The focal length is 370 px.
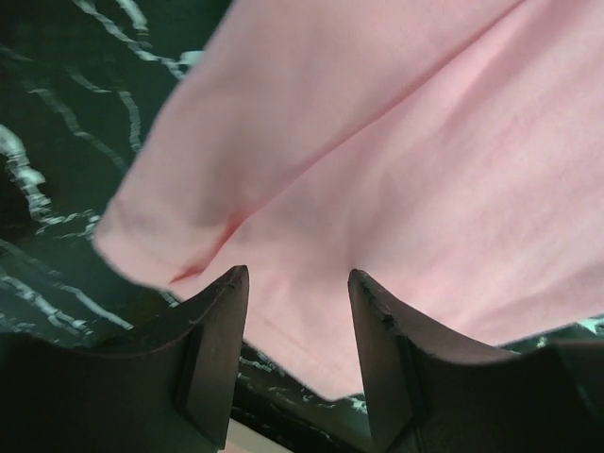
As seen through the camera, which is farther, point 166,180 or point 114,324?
point 114,324

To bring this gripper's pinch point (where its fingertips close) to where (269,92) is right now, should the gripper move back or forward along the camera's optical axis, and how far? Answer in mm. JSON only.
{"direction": "back", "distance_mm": 19}

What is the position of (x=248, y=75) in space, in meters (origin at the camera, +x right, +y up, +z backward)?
(-0.019, 0.054, -0.128)

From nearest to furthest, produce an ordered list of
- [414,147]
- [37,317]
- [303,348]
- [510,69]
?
[510,69]
[414,147]
[303,348]
[37,317]

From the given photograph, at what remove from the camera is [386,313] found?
0.317 ft

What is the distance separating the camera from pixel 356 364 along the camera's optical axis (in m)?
0.217

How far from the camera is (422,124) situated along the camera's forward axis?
0.406 feet

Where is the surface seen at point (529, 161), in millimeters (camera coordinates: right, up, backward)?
(76, 23, -123)

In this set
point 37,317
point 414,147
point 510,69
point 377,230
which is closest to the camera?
point 510,69

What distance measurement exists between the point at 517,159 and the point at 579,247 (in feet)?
0.151

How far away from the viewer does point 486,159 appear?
0.413 ft

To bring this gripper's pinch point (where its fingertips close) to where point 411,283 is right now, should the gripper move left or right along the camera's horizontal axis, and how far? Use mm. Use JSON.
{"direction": "right", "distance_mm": 52}

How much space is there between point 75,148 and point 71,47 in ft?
0.154

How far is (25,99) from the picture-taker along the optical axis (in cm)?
15.9

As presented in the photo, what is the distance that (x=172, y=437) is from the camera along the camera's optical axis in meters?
0.071

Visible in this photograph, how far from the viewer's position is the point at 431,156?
130mm

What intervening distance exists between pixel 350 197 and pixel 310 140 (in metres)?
0.029

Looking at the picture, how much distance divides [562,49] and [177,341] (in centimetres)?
12.5

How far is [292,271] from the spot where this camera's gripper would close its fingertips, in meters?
0.033

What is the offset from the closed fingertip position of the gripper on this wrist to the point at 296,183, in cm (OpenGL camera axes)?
(-0.1, 3.8, -0.2)

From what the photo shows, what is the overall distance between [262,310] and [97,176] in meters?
0.108

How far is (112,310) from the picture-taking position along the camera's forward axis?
250 millimetres

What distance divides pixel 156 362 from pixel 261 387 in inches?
8.89

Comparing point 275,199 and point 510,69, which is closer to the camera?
point 510,69

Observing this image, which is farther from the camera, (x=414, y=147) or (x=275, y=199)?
(x=275, y=199)

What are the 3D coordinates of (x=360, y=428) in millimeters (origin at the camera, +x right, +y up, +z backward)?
(41, -145, -267)

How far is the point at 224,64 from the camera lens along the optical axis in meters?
0.128
